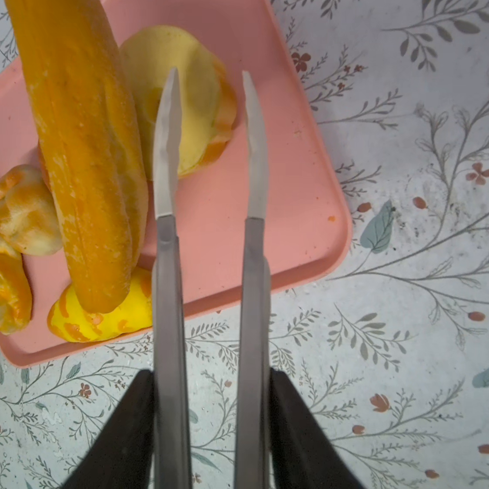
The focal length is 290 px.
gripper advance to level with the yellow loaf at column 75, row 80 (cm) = 8
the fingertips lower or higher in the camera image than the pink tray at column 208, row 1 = lower
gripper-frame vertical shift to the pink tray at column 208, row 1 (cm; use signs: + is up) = 13
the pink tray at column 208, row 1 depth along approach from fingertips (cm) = 20
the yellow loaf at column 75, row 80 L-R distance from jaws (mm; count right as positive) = -59
